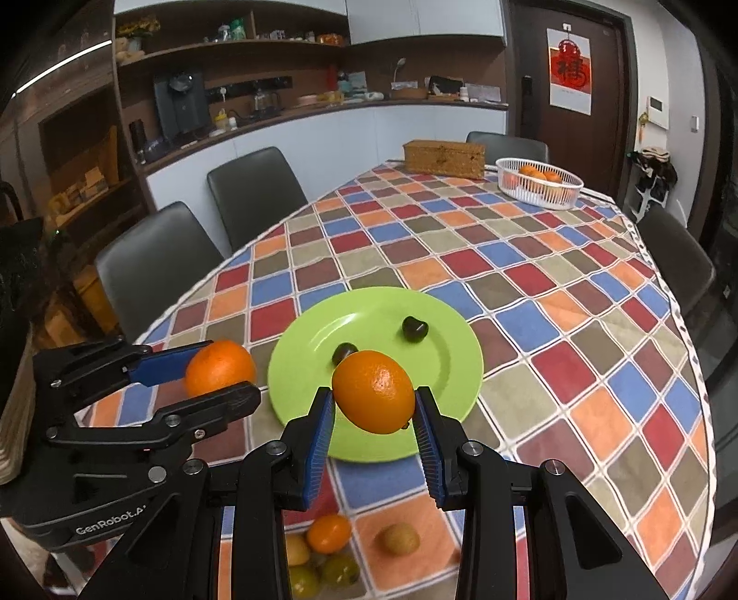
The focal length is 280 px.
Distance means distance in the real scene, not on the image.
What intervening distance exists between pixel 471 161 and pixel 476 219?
1.090 feet

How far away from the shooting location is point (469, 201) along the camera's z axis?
62.1 centimetres

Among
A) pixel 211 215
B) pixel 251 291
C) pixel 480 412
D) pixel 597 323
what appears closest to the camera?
pixel 480 412

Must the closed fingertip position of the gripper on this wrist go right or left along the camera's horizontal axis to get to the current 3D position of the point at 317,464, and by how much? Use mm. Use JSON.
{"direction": "left", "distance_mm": 19}

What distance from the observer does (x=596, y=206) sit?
24.22 inches

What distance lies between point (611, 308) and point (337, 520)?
448mm

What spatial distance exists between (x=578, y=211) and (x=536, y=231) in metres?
0.257

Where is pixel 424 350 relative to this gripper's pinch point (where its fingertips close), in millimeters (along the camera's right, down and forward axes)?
(54, -2, 173)

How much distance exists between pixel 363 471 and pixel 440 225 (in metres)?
0.460

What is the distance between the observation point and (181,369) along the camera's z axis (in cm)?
13.5

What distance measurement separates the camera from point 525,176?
0.554 m

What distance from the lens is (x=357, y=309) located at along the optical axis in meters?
0.347

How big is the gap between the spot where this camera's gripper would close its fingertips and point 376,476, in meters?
0.128

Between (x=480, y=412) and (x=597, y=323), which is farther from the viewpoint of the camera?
(x=597, y=323)

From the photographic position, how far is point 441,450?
0.255 ft

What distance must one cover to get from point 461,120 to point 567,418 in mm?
1830

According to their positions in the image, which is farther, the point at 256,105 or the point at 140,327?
the point at 256,105

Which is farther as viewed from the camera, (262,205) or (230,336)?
(262,205)

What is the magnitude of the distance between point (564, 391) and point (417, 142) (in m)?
0.864

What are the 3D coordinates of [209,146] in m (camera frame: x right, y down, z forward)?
(-0.607, -0.635, 0.782)

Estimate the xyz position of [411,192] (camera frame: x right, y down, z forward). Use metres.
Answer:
(0.099, -0.327, 0.686)

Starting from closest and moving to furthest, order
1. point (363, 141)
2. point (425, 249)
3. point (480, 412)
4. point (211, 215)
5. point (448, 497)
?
point (448, 497) → point (480, 412) → point (425, 249) → point (211, 215) → point (363, 141)

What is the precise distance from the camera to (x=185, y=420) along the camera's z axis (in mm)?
91

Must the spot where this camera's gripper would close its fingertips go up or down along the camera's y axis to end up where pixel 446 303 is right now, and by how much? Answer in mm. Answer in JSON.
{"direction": "up", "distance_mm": 55}

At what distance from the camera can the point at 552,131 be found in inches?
57.30

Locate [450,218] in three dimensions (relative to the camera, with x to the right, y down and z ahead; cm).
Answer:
(15.9, -20.7, 54.9)

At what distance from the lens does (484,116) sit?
133.3 centimetres
